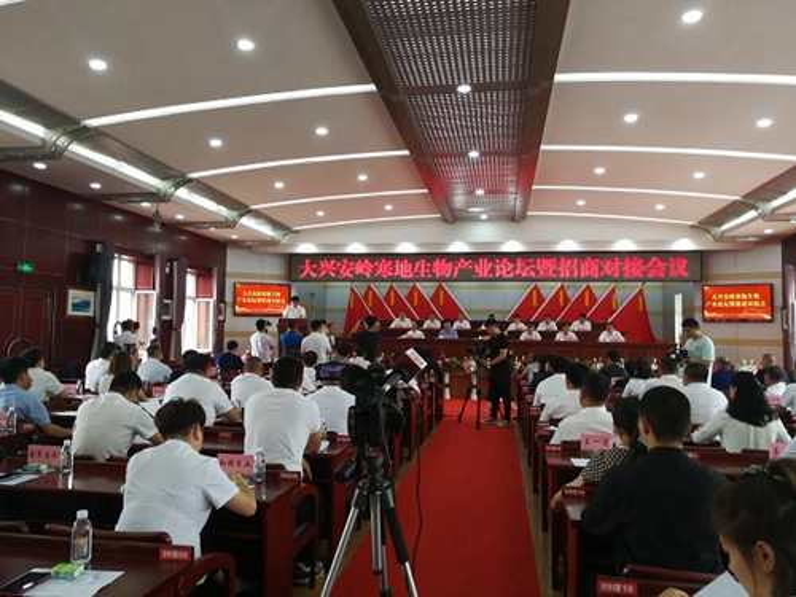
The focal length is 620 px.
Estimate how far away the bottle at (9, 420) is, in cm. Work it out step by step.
Opposite edges: (10, 408), (10, 433)
Real span ~ 20.5 cm
Span in the image = 433 - 408 = 25 px
Depth = focal length * real span / span in the image = 620 * 20.5 / 25 = 508.4 cm
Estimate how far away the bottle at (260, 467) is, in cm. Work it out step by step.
Opposite edges: (259, 447), (259, 483)
Real span ~ 17.7 cm
Span in the image = 483 - 447 = 36 px
Depth = focal length * real span / span in the image = 620 * 17.7 / 36 = 304.8 cm
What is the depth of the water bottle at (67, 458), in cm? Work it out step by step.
Opposite edges: (66, 439), (66, 473)
Real span ~ 17.4 cm
Span in the image = 473 - 439 = 34 px
Depth = focal length * real span / span in the image = 620 * 17.4 / 34 = 317.3 cm
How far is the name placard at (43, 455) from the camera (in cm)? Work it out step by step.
Opposite edges: (26, 454), (60, 456)
Real span ~ 18.0 cm
Span in the image = sqrt((60 - 26)**2 + (456 - 454)**2) = 34 px
Depth = focal length * real span / span in the image = 620 * 18.0 / 34 = 328.2 cm
